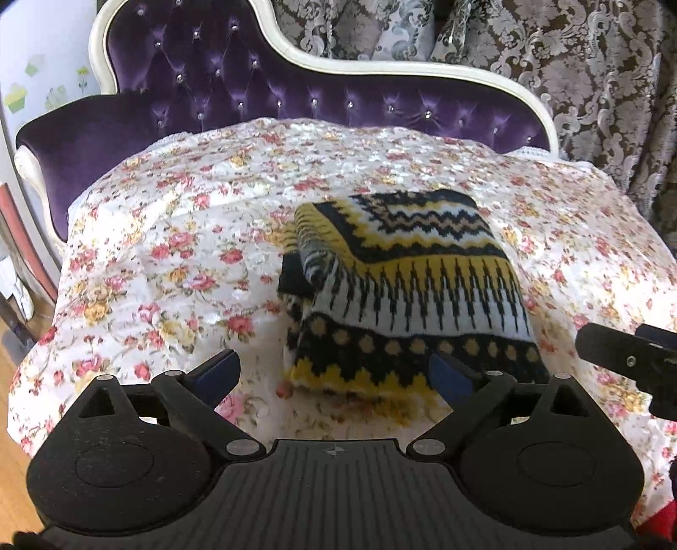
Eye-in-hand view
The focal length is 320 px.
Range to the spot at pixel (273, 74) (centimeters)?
~65 centimeters.
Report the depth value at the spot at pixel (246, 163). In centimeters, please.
~49 centimeters.
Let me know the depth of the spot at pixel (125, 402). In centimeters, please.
~7 centimeters.
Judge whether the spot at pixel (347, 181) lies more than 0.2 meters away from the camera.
Yes.
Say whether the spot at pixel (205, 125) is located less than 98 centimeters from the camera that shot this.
Yes.
